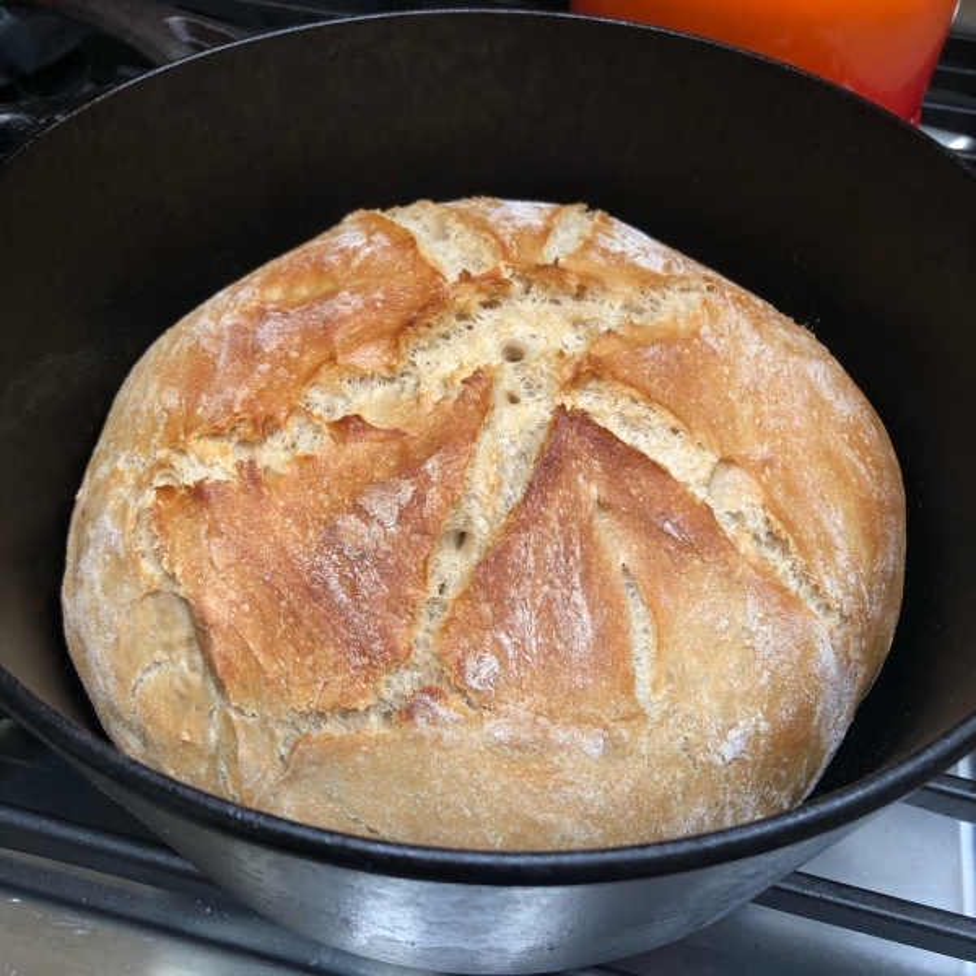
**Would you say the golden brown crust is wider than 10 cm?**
yes

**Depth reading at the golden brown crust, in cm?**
36.4 cm

